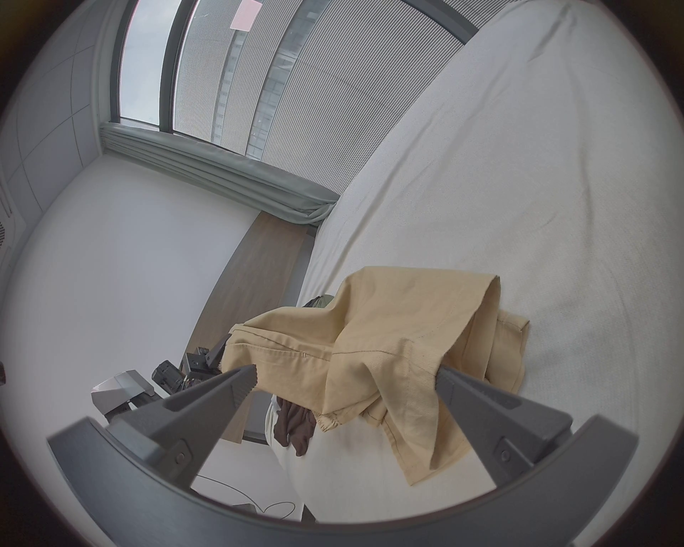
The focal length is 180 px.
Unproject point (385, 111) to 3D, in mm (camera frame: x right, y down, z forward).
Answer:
(248, -918, 819)

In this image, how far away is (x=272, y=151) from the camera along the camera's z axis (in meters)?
1.13

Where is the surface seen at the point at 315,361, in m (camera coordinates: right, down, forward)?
(-0.034, 0.115, 0.227)

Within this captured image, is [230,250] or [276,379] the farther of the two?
[230,250]

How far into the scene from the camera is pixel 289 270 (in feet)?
3.87

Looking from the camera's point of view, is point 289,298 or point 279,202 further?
point 279,202

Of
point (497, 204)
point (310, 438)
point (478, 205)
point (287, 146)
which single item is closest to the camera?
point (497, 204)

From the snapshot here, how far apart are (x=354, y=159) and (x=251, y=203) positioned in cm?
80.4

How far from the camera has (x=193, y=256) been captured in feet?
3.19

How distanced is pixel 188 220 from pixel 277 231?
0.67m

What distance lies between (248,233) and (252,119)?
0.79m

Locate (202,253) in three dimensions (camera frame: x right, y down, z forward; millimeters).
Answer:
(-886, -133, 1008)

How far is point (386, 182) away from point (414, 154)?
126 millimetres

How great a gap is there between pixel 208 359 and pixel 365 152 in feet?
4.26

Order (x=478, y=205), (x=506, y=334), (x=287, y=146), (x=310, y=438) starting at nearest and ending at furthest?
(x=506, y=334)
(x=478, y=205)
(x=310, y=438)
(x=287, y=146)

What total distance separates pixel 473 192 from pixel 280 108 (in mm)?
1251

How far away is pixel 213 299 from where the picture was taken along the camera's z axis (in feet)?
2.92

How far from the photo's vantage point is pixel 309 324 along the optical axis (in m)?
0.27

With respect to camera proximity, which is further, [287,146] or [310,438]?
[287,146]

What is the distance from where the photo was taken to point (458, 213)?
241mm

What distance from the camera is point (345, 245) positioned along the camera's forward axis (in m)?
0.67

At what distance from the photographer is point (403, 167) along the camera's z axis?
47.7 cm

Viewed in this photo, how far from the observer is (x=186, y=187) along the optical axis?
3.767 feet
